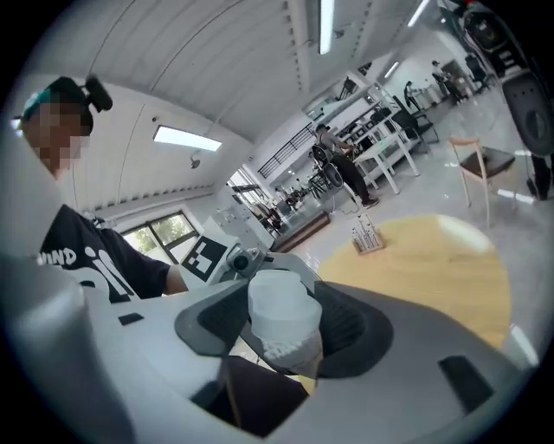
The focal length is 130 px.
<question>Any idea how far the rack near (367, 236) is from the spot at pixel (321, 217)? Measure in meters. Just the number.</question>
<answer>2.87</answer>
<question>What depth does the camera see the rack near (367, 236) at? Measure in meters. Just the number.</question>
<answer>0.40</answer>
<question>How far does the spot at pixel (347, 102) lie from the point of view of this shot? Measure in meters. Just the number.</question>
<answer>2.18</answer>
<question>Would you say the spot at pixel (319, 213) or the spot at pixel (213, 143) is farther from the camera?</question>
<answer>spot at pixel (319, 213)</answer>
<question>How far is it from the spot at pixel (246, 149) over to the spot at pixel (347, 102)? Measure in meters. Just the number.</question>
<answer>2.79</answer>
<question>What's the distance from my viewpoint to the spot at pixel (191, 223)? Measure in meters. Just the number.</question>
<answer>2.95</answer>
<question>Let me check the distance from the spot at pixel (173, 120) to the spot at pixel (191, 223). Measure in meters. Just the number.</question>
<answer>2.40</answer>
